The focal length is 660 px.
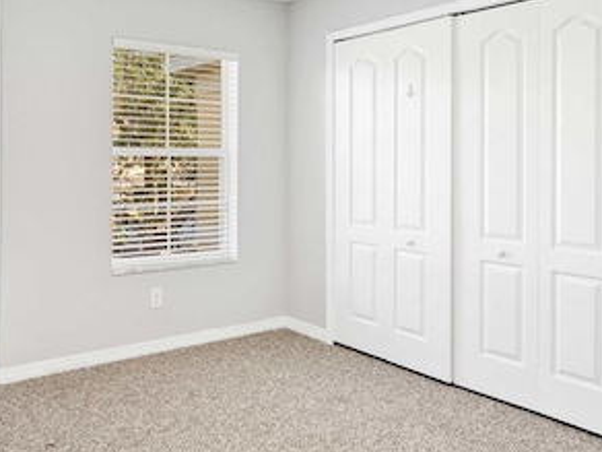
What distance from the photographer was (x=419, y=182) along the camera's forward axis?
13.4 ft

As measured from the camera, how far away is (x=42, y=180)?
3763 millimetres

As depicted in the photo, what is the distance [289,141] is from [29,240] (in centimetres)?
206

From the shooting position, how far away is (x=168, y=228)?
4.48 metres

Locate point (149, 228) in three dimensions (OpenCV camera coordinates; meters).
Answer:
(-1.03, 0.01, 4.37)

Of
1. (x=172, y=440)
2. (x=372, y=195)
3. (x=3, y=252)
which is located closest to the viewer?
(x=172, y=440)

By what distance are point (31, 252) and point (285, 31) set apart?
2462 mm

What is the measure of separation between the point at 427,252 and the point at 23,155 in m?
2.44

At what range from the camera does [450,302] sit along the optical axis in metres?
3.96

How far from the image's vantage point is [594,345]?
3.36m

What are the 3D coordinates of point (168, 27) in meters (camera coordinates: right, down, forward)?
(-0.89, -1.32, 4.27)

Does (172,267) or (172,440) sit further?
(172,267)

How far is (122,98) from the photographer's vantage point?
13.6 ft

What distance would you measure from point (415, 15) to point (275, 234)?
73.2 inches

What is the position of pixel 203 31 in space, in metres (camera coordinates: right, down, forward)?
(-0.68, -1.34, 4.45)

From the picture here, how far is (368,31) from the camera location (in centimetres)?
428

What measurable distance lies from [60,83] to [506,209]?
8.58 feet

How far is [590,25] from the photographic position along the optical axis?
10.7 feet

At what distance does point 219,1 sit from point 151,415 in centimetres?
280

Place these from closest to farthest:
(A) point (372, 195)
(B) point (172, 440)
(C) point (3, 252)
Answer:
(B) point (172, 440) → (C) point (3, 252) → (A) point (372, 195)

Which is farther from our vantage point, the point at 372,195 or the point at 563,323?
the point at 372,195

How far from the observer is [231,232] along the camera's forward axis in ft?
15.7

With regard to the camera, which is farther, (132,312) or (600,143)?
(132,312)
